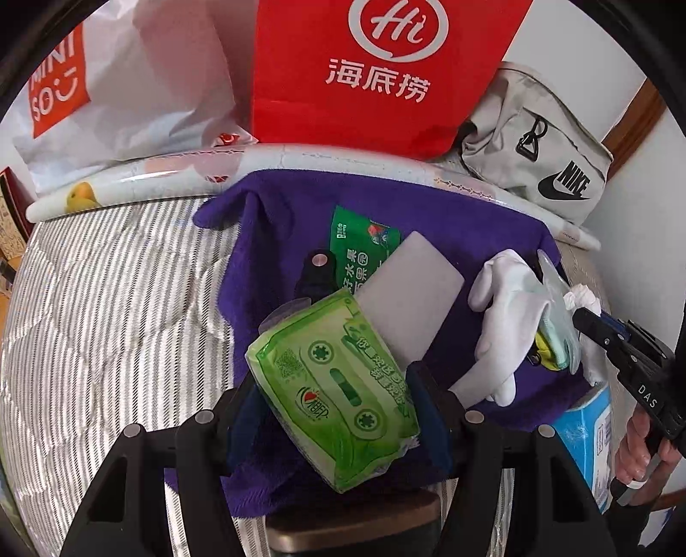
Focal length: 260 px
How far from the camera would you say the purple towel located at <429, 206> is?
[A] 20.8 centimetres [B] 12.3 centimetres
A
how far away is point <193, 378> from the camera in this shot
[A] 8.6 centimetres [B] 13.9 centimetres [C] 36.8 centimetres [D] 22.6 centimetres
B
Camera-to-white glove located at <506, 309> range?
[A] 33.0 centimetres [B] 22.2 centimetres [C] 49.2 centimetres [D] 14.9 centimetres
D
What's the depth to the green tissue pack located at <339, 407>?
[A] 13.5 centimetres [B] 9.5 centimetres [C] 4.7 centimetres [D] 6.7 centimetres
B
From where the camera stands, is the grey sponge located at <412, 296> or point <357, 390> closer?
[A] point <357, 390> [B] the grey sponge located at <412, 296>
A
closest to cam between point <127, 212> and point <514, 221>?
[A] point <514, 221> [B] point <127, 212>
B
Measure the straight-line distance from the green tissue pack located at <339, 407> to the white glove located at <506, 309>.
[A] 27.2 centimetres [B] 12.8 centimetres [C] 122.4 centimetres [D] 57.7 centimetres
B
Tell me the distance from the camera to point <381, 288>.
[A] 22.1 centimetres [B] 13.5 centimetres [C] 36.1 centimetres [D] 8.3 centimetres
B
